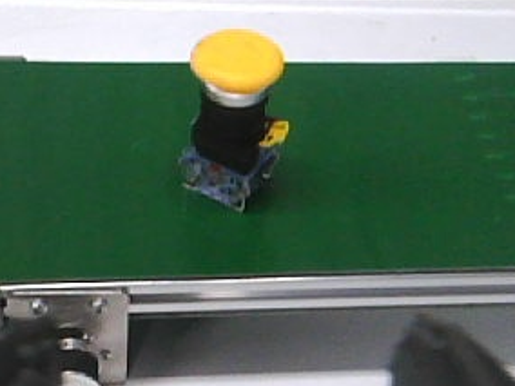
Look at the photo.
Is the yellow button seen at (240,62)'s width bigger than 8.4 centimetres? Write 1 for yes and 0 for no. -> 0
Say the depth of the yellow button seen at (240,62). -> about 34.7 centimetres
